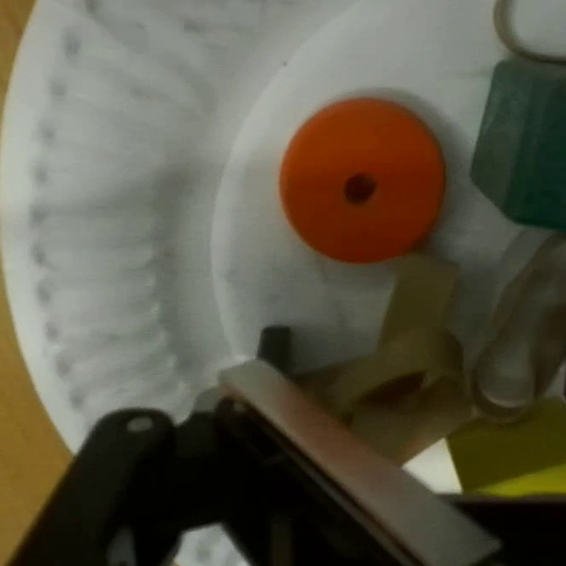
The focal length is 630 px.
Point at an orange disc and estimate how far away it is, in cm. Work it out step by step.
Position in the image: (361, 170)
Endpoints: (279, 180), (444, 180)
Apparent span = 444 − 279 = 165 px
Physical span ≈ 3.8 cm
Depth = focal length × physical span ÷ apparent span = 630 × 3.8 ÷ 165 = 14.5 cm
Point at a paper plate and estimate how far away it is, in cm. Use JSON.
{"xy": [187, 53], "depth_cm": 13.6}
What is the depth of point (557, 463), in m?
0.148
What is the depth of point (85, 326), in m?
0.158
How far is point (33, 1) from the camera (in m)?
0.140
